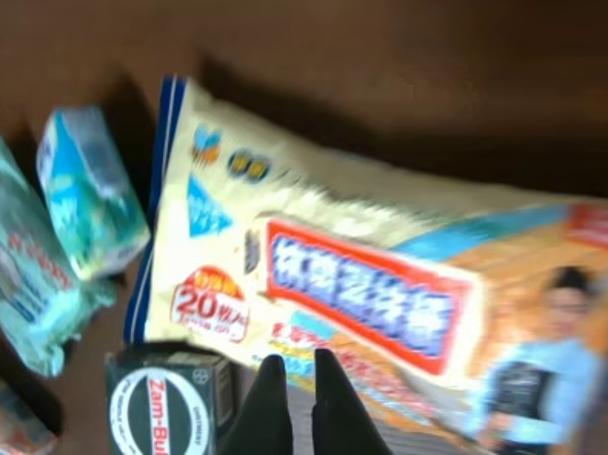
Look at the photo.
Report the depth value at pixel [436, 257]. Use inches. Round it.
~7 in
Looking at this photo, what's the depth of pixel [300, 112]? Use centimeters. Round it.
~25 cm
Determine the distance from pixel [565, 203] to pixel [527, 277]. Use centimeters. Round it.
~3 cm
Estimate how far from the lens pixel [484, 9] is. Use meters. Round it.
~0.22 m
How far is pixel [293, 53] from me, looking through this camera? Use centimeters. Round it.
~25 cm
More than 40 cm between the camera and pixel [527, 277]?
no
